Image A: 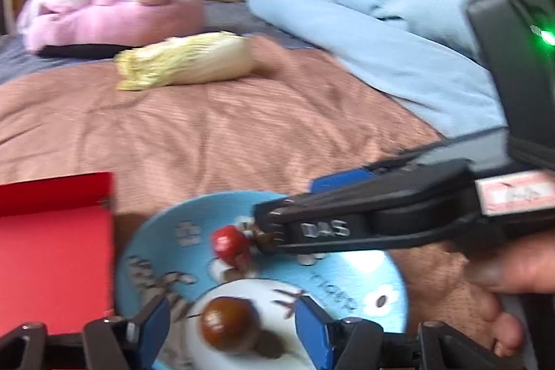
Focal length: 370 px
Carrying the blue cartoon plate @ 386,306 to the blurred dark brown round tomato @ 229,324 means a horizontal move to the left in the frame.
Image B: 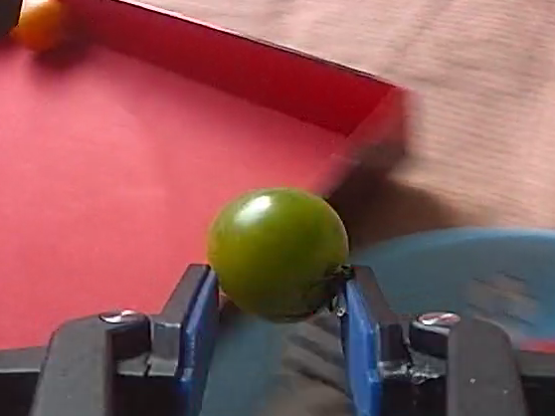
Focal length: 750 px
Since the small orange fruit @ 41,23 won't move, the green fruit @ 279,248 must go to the left in the image to meet it.
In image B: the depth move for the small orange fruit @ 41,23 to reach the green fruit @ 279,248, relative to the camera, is closer
